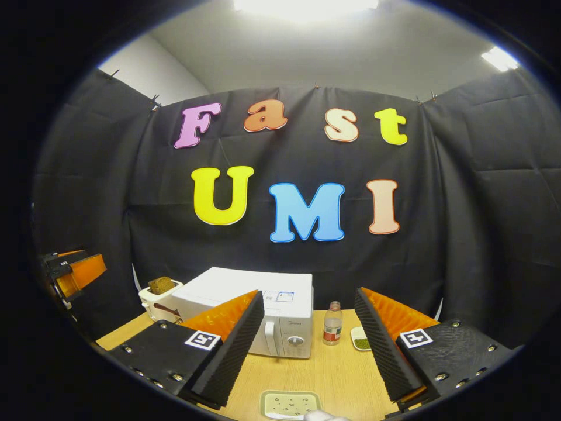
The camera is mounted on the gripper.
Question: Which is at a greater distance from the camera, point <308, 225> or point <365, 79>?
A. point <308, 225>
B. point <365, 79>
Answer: B

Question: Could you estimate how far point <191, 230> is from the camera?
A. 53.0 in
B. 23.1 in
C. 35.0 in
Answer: C

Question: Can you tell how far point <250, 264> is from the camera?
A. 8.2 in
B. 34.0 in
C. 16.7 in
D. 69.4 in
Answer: B

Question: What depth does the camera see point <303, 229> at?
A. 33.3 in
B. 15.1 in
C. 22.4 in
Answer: A

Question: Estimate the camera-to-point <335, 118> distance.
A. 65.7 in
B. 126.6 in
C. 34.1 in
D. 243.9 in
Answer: C

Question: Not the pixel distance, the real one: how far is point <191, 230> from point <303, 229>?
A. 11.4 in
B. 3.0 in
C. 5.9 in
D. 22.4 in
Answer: D

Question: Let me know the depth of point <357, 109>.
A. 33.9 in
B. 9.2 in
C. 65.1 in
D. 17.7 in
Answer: A

